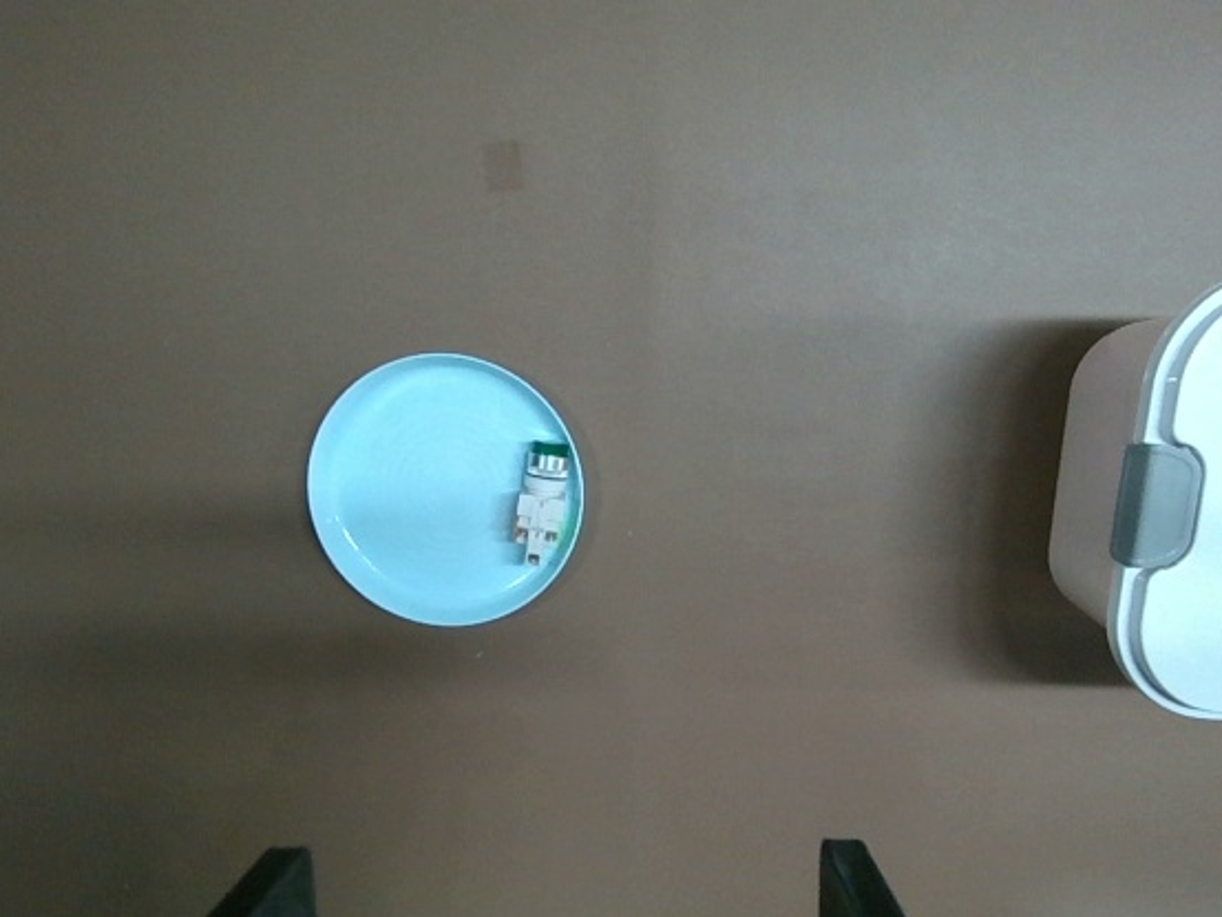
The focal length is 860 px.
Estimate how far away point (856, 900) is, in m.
0.126
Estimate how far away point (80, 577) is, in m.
0.603
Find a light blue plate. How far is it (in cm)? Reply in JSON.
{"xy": [420, 451], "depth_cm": 58.1}
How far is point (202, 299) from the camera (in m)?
0.561
